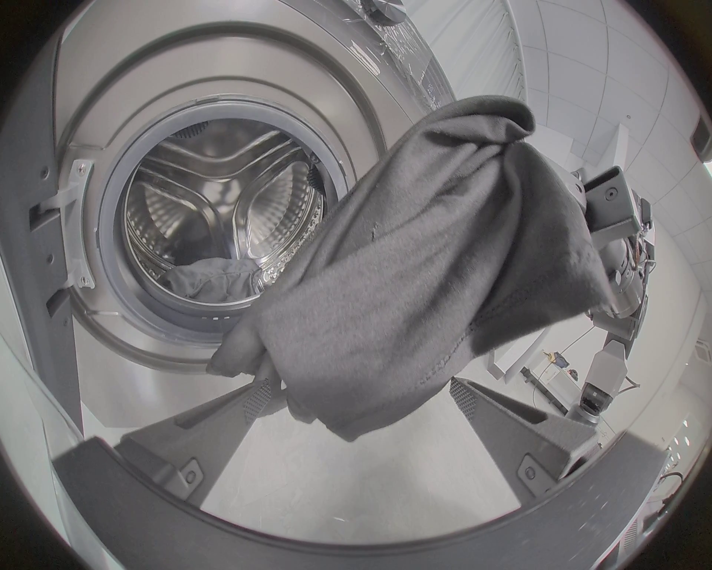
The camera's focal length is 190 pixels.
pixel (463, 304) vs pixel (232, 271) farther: Pixel (232, 271).
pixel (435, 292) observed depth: 0.082 m.
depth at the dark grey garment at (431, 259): 0.081 m.
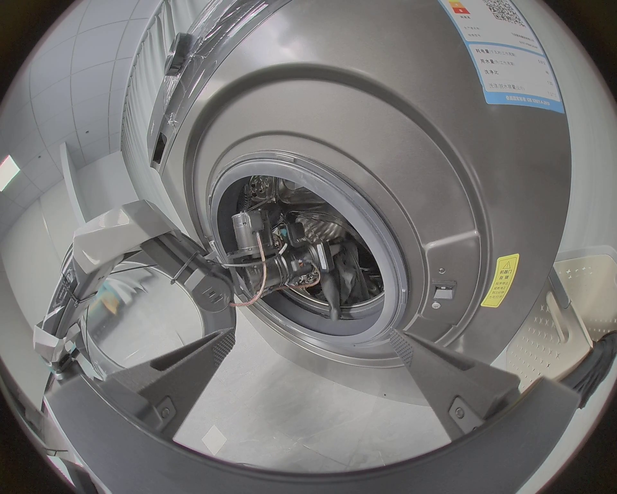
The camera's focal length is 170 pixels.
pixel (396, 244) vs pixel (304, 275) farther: Pixel (304, 275).
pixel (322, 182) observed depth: 0.128 m.
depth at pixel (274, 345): 0.519 m.
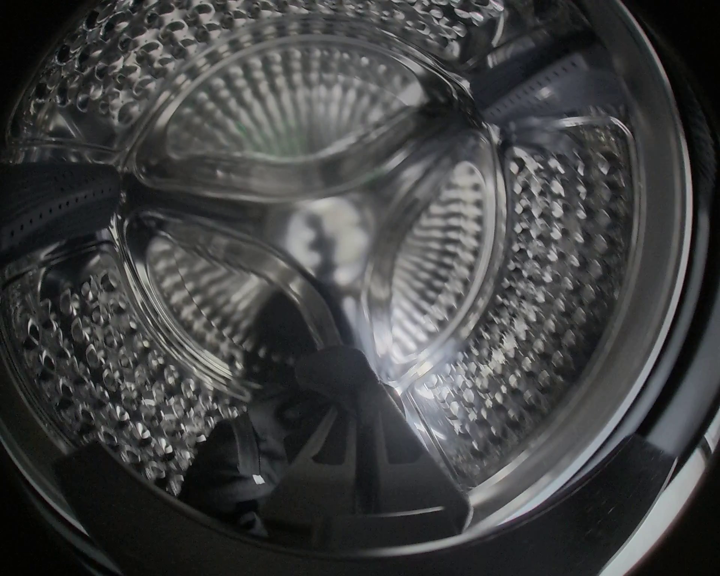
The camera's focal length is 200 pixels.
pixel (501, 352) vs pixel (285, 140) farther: Pixel (501, 352).
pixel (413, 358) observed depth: 0.282 m.
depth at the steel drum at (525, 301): 0.190 m.
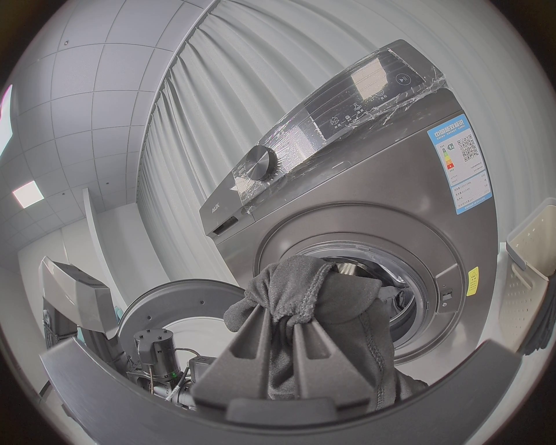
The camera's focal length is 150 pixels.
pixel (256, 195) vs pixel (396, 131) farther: Pixel (256, 195).
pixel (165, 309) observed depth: 0.254 m.
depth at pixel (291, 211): 0.254 m.
